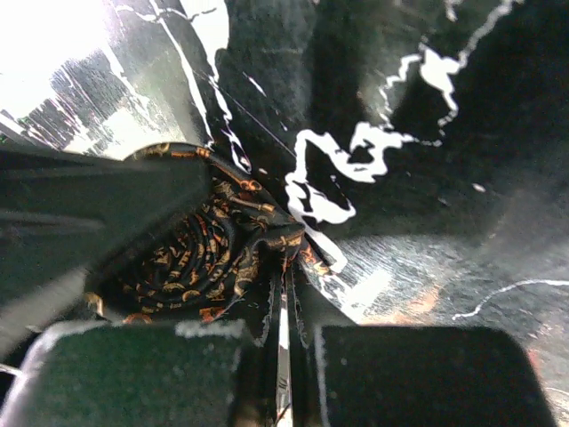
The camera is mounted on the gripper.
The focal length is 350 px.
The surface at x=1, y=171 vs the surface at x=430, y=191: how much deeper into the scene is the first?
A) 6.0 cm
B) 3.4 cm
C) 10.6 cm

B) 3.4 cm

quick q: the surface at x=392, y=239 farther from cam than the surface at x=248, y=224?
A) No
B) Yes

A) No

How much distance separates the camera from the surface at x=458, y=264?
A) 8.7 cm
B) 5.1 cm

A) 8.7 cm

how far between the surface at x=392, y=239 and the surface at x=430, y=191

2.8 cm

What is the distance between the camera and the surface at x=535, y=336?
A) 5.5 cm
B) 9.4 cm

B) 9.4 cm

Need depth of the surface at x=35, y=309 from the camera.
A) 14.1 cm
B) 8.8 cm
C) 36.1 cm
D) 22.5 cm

B) 8.8 cm

